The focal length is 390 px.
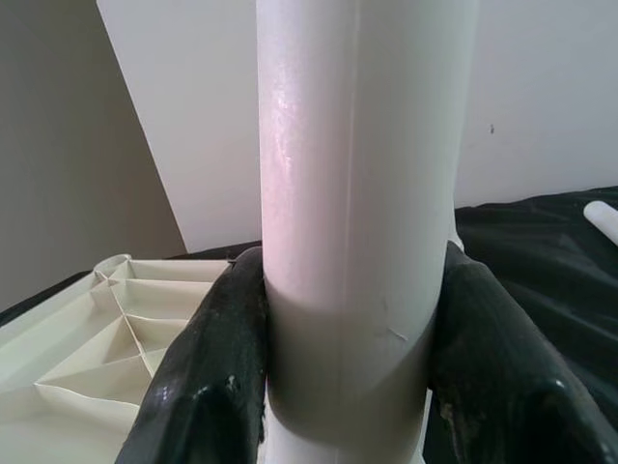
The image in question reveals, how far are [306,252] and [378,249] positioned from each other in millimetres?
12

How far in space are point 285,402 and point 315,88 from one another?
58 millimetres

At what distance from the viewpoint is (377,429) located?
0.072 meters

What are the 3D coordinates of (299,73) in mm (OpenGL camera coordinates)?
(-1, 23, -60)

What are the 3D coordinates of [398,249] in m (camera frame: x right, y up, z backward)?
(0.014, -0.004, -0.062)

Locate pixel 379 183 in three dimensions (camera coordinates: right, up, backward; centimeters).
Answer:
(1.1, 0.7, -6.0)

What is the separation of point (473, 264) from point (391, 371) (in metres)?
0.026

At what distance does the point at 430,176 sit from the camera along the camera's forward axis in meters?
0.061

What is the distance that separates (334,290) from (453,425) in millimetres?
29

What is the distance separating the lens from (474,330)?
6.2cm

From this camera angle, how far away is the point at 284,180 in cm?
6.5

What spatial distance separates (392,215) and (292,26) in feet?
0.106

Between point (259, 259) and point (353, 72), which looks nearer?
point (353, 72)

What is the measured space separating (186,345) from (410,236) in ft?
0.129

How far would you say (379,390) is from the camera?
2.72 inches

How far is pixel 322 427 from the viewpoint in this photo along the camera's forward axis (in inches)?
2.90

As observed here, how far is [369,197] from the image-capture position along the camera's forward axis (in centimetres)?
6.1

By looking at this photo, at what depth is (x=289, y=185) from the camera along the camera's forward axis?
0.212 feet

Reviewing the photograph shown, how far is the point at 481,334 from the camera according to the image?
0.200 ft
